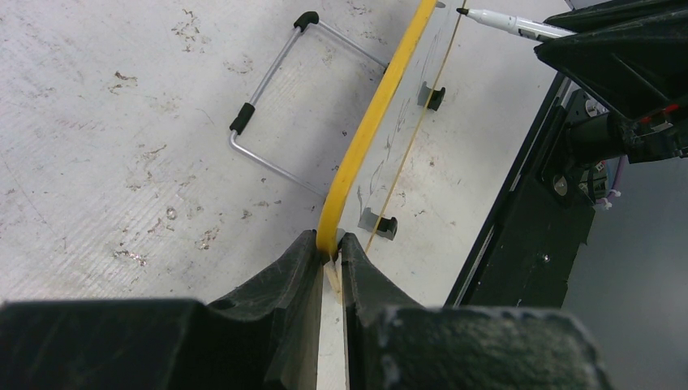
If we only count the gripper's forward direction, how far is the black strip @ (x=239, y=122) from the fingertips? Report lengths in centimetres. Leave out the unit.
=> 15.1
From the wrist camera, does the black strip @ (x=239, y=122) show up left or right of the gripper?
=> left
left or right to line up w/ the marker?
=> right
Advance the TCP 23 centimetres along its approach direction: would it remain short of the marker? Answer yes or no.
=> no
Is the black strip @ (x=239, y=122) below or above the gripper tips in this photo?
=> above
